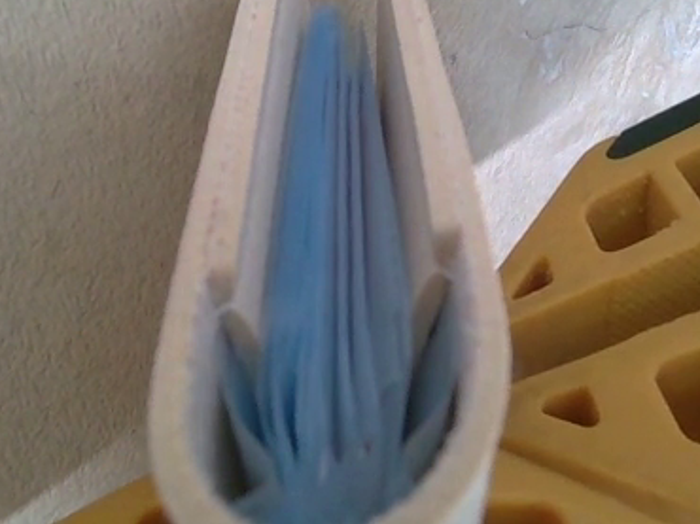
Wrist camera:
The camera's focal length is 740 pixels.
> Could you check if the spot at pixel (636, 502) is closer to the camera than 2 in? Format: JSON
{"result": false}
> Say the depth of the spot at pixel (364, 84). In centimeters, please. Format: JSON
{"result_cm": 8.7}
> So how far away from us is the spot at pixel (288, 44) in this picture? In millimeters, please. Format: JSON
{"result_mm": 80}
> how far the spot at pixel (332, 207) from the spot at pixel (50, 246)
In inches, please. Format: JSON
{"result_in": 1.3}
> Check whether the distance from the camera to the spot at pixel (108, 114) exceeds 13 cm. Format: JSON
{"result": false}
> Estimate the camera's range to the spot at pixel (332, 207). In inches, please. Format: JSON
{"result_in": 2.9}
